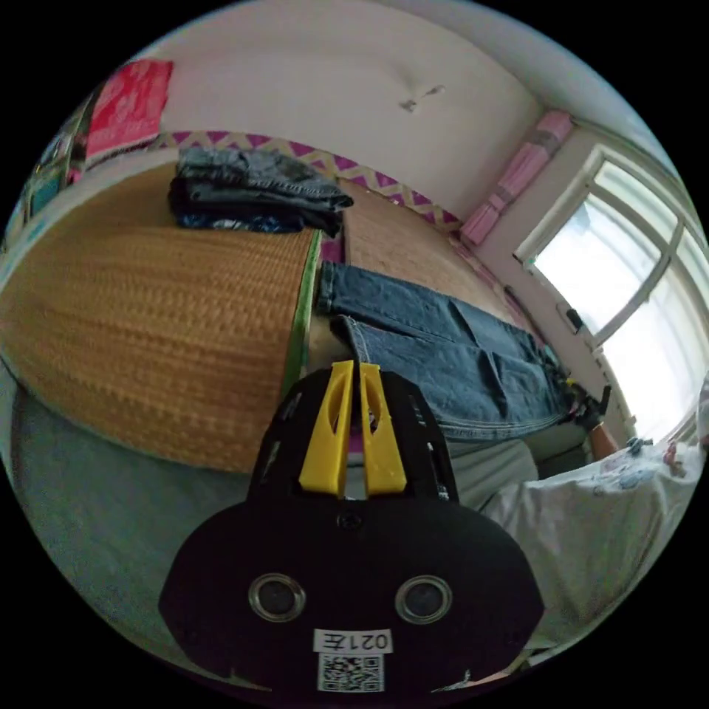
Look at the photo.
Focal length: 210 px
I'd like the distance from the camera to the spot at pixel x=253, y=216. Give it in meters. Answer in a sentence.
=> It's roughly 0.331 m from the lens.
I'd like the distance from the camera to the spot at pixel x=500, y=236. Give it in meters. Answer in a sentence.
=> It's roughly 1.597 m from the lens.
I'd like the distance from the camera to the spot at pixel x=441, y=187. Give it in meters. Answer in a sentence.
=> It's roughly 1.633 m from the lens.
I'd like the distance from the camera to the spot at pixel x=223, y=357. Give it in meters. Answer in a sentence.
=> It's roughly 0.192 m from the lens.
I'd like the distance from the camera to the spot at pixel x=173, y=355. Give it in meters. Answer in a sentence.
=> It's roughly 0.165 m from the lens.
I'd like the distance from the camera to the spot at pixel x=535, y=347. Give it in meters. Answer in a sentence.
=> It's roughly 0.758 m from the lens.
